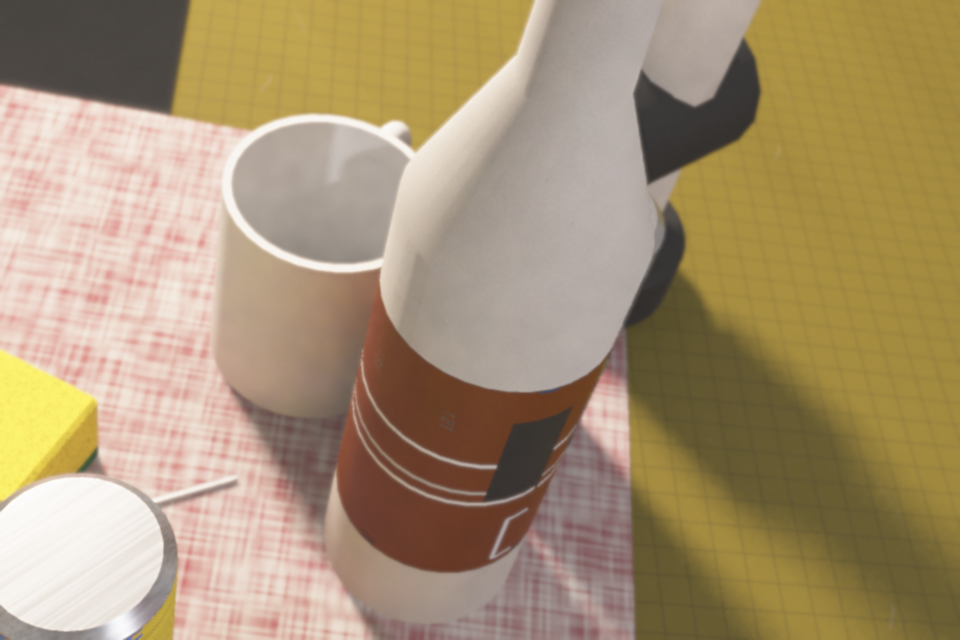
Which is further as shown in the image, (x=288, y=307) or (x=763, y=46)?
(x=763, y=46)

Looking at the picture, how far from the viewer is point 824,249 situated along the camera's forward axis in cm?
68.3

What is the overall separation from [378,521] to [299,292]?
9.1 centimetres

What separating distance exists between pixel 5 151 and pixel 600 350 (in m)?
0.342

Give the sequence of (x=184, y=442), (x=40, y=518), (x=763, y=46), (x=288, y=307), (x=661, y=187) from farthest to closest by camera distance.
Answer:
(x=763, y=46)
(x=661, y=187)
(x=184, y=442)
(x=288, y=307)
(x=40, y=518)

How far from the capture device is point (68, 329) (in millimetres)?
555

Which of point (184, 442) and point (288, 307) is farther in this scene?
point (184, 442)

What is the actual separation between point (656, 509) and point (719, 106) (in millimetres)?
168

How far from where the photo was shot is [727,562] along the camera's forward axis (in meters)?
0.551

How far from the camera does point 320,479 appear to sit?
0.534 meters

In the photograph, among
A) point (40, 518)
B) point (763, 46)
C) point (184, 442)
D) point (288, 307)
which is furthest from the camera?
point (763, 46)

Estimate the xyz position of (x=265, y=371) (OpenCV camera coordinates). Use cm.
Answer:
(-8.5, 2.1, 53.2)

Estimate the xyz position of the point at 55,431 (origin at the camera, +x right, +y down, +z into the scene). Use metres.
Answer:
(-0.153, 0.040, 0.481)

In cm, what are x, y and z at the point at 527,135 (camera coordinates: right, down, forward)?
(1.2, -4.7, 34.2)

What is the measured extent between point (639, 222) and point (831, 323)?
31.0cm

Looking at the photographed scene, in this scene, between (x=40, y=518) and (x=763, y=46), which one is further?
(x=763, y=46)

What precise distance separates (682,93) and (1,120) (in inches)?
12.49

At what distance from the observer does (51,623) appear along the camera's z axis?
0.335 m

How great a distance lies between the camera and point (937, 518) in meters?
0.588

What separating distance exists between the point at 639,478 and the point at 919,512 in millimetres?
128

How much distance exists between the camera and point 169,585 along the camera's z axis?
1.153 feet

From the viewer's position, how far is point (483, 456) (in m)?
0.416

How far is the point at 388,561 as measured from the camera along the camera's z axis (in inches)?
18.70
